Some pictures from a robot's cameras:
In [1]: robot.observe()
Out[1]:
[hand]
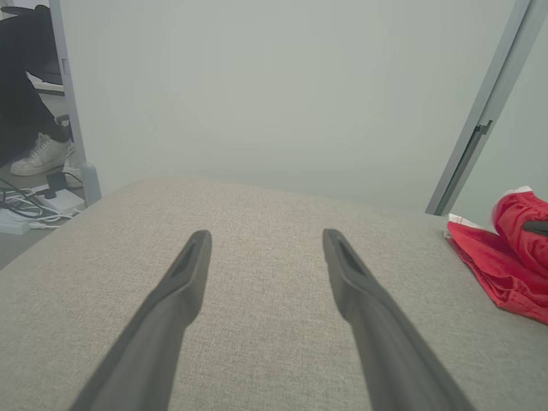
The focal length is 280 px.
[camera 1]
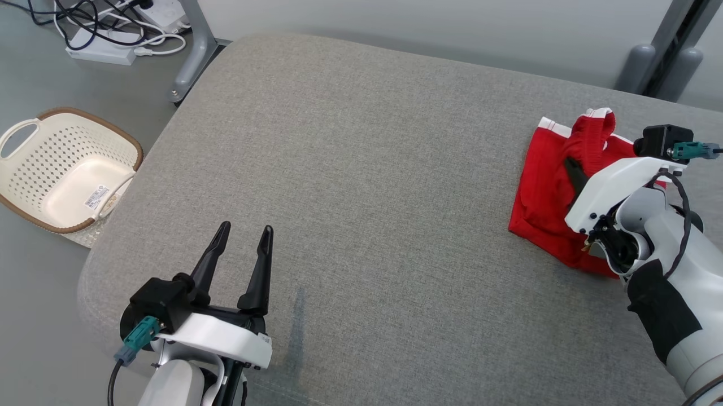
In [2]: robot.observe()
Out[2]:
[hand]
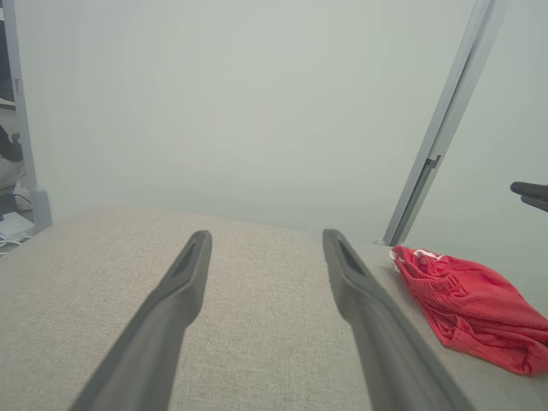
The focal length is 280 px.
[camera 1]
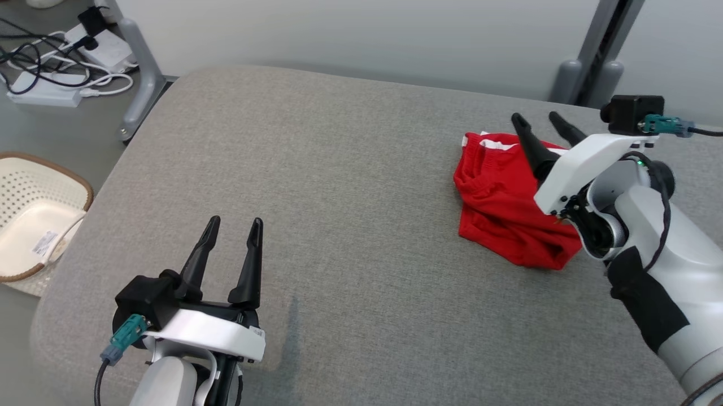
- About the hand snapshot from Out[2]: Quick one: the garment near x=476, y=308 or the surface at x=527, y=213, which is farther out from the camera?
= surface at x=527, y=213
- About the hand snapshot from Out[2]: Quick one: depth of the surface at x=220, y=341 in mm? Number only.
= 239
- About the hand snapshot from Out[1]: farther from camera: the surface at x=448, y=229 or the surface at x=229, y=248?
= surface at x=448, y=229
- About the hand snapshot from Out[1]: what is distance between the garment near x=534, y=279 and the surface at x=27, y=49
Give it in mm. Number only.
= 1735
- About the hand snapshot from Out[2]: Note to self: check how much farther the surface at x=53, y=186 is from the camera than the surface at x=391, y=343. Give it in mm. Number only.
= 653
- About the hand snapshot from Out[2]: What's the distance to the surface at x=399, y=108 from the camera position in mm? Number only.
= 660
